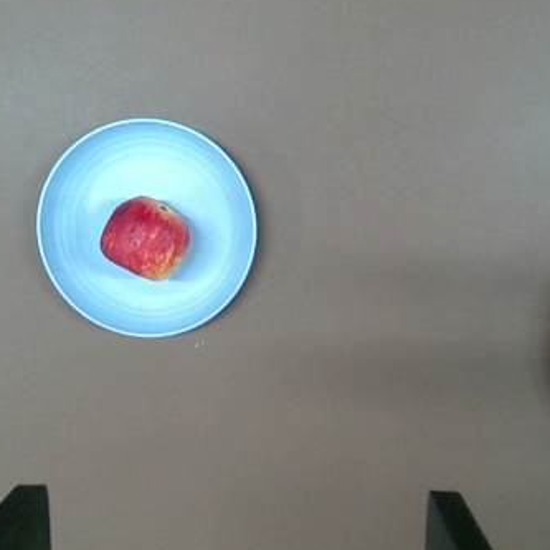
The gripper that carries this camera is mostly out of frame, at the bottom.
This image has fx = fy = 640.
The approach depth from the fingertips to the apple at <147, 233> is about 37.8 cm.
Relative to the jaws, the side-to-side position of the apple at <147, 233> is 10.0 cm to the left.
